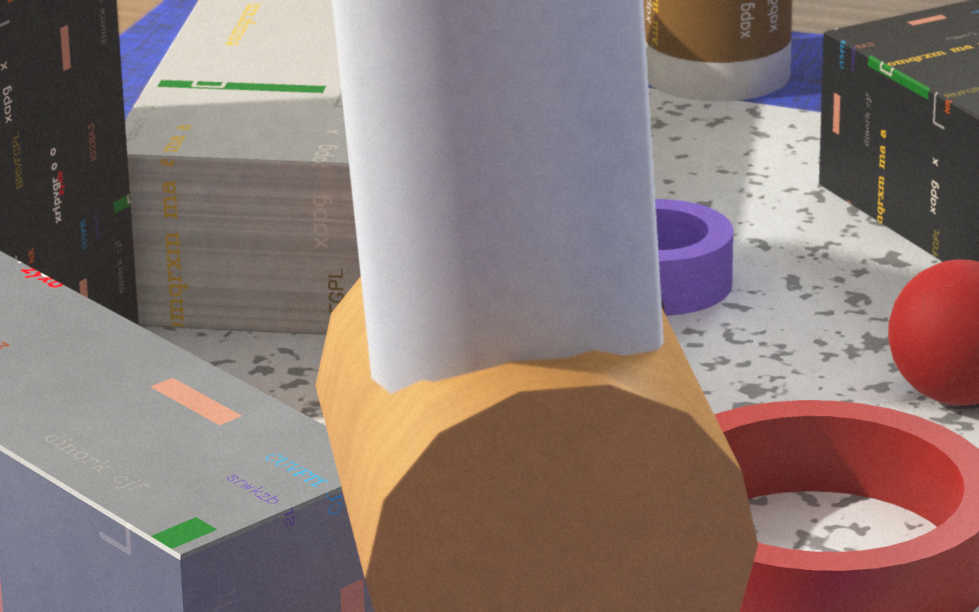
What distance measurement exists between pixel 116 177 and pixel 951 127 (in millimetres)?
264

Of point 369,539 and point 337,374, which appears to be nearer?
point 369,539

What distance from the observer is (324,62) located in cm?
107.2

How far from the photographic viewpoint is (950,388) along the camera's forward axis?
956 mm

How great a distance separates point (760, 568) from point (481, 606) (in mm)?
317

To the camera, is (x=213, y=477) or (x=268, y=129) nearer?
(x=213, y=477)

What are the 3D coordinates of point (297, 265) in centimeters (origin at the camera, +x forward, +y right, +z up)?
(101.3, -5.9, 1.3)

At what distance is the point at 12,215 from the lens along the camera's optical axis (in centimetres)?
95.5

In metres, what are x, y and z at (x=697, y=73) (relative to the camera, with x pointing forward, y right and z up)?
(1.189, 0.075, 0.084)

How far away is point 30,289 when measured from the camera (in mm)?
870

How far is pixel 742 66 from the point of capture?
1.19 meters

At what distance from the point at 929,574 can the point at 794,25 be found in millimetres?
802

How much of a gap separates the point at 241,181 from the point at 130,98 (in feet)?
0.69

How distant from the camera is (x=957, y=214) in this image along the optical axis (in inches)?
41.32

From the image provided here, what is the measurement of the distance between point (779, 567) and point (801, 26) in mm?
809

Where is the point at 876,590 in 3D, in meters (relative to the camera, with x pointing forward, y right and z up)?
(0.844, 0.099, -0.073)

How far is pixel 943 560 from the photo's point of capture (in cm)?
84.9

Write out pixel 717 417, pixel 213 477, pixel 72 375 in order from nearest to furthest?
pixel 213 477, pixel 72 375, pixel 717 417

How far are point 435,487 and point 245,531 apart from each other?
0.23 meters

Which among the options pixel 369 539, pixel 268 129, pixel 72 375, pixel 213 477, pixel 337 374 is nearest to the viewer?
pixel 369 539

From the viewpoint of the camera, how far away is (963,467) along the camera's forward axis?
88.9 centimetres

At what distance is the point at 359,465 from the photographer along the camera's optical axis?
54.7 cm
